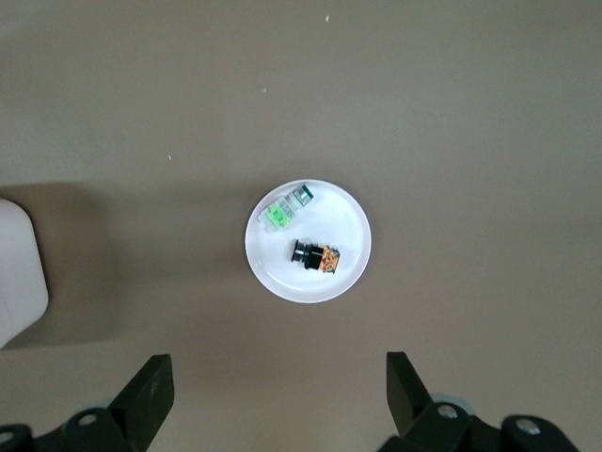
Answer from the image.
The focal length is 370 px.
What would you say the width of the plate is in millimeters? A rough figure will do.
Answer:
About 187 millimetres.
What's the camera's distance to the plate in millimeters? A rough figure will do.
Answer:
About 544 millimetres.
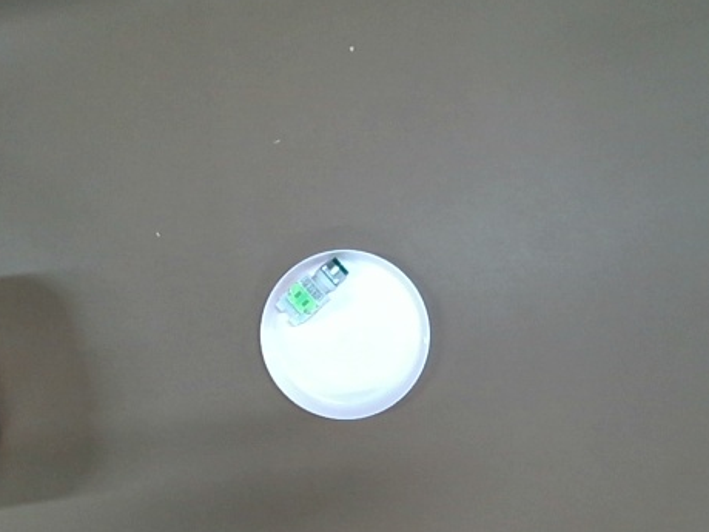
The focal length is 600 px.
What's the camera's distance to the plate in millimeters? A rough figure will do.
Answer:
About 667 millimetres.
